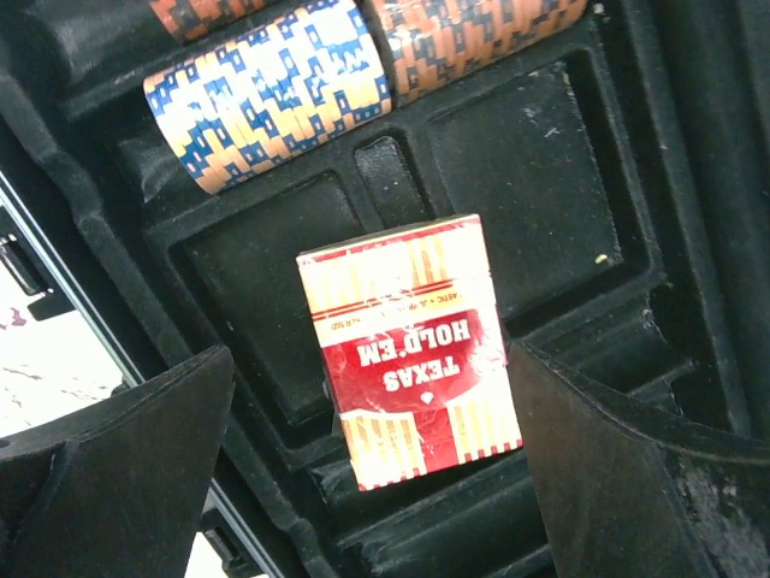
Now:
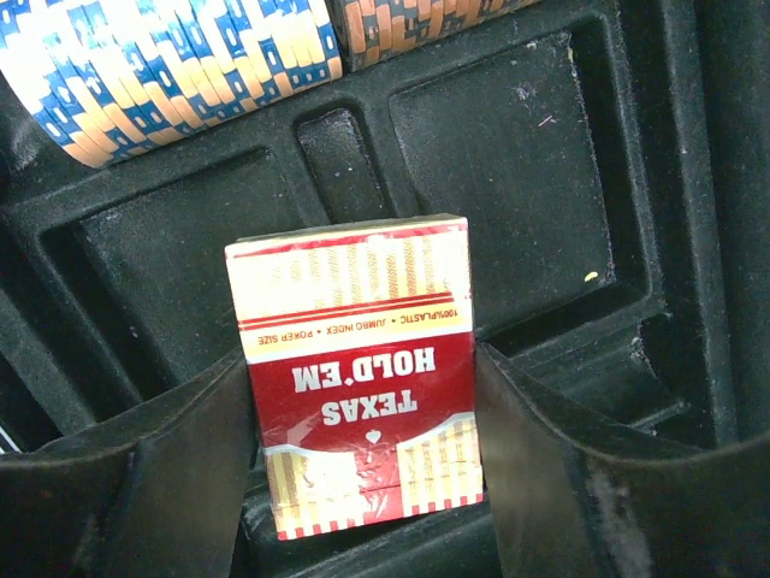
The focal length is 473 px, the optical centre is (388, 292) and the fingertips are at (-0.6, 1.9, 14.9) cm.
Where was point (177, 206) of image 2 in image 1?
[262, 222]
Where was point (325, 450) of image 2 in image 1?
[390, 412]
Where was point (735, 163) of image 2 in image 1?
[705, 152]
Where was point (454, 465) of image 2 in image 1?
[495, 416]
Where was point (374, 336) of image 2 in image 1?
[418, 315]
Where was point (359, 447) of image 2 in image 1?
[416, 407]
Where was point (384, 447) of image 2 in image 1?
[436, 406]
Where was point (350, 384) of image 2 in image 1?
[404, 356]
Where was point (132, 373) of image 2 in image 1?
[236, 359]
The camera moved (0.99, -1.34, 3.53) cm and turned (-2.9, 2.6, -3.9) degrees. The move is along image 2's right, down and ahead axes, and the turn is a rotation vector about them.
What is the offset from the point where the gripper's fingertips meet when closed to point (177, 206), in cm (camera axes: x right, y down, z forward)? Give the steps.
In image 1: (262, 222)
Lens distortion: small
Without the rotation = (262, 222) rotated by (2.9, -2.6, 3.9) degrees = (243, 187)
Parallax in x = 243 - 177 = 66 px
Pixels from centre = 243 - 388 = -145 px
Depth = (focal length × move right - pixels from centre × move ahead) / parallax = (473 × 0.99 - (-145) × 3.53) / 66 = (468.27 - (-511.85)) / 66 = 980.12 / 66 = 14.9 cm
Right of the camera = (x - centre x) × depth / focal length = (177 - 388) × 14.9 / 473 = -6.6 cm
Down from the camera = (y - centre y) × depth / focal length = (206 - 292) × 14.9 / 473 = -2.7 cm
From the fingertips = (right, down, depth) - fingertips = (-6.6, -2.7, 14.9) - (-0.6, 1.9, 14.9) = (-6.0, -4.6, 0.0) cm
Would closing now pinch that exact spot? no
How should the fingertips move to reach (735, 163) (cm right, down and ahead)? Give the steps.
In image 1: (705, 152)
Lens distortion: small
Without the rotation = (705, 152) rotated by (2.9, -2.6, 3.9) degrees = (689, 151)
Parallax in x = 689 - 735 = -46 px
Pixels from centre = 689 - 388 = 301 px
Depth = (focal length × move right - pixels from centre × move ahead) / parallax = (473 × 0.99 - 301 × 3.53) / (-46) = (468.27 - 1062.53) / (-46) = -594.26 / (-46) = 12.9 cm
Right of the camera ≈ 9.6 cm
Down from the camera ≈ -3.6 cm
From the fingertips = (right, down, depth) - fingertips = (9.6, -3.6, 12.9) - (-0.6, 1.9, 14.9) = (10.2, -5.5, -2.0) cm
Would closing now pinch that exact spot? no
